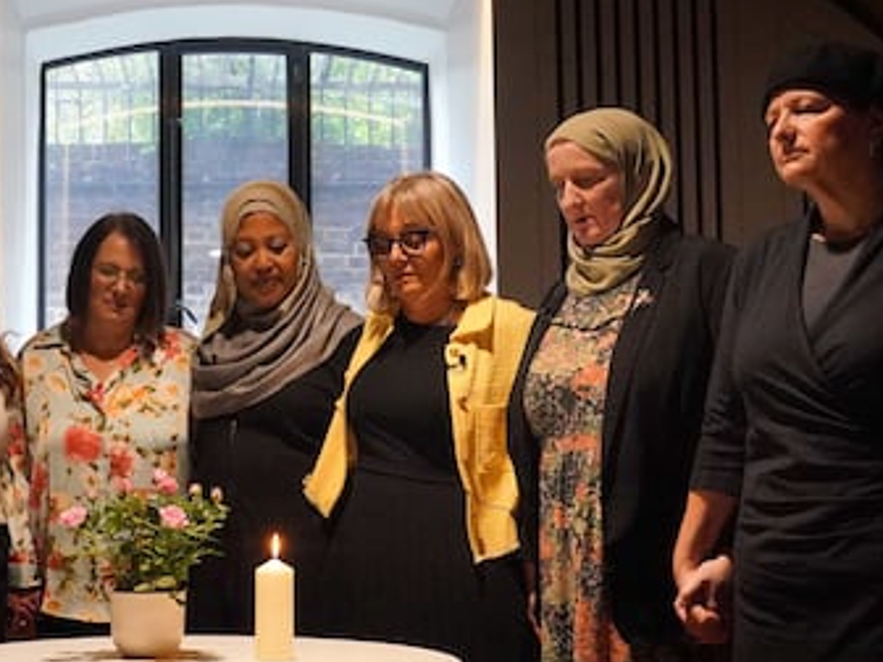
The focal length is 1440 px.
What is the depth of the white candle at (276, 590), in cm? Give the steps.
Edge pixels: (274, 534), (274, 661)
True span ≈ 18.6 cm
Span in the image = 661 - 534 = 127 px
Depth = focal length * true span / span in the image = 1440 * 18.6 / 127 = 210.9 cm
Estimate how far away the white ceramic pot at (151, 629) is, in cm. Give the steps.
Edge pixels: (110, 625), (185, 625)
True span ≈ 11.4 cm
Span in the image = 185 - 110 = 75 px
Depth = focal length * true span / span in the image = 1440 * 11.4 / 75 = 218.9 cm
